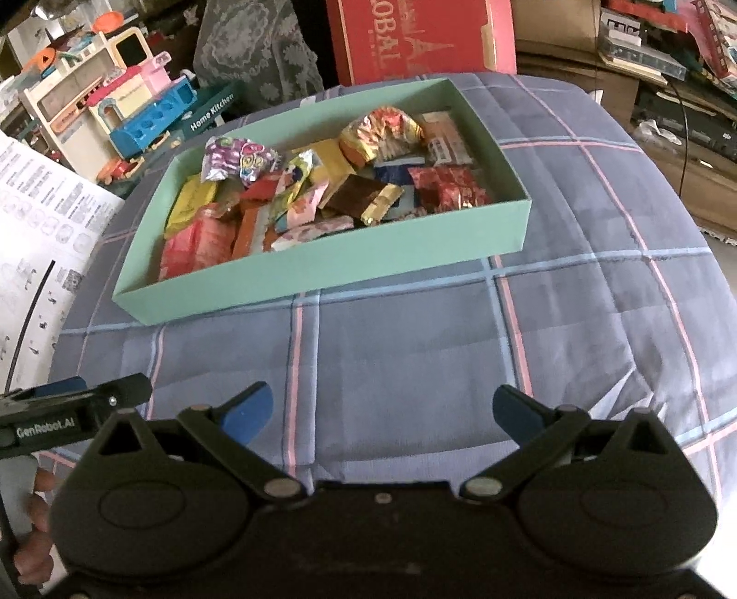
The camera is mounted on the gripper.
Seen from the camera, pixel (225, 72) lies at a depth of 84.8 centimeters.
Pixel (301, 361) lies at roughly 25.3 centimeters from the camera.
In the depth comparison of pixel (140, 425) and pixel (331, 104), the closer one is pixel (140, 425).
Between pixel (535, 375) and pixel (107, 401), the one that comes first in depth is pixel (107, 401).
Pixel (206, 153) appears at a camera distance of 33.0 centimeters.
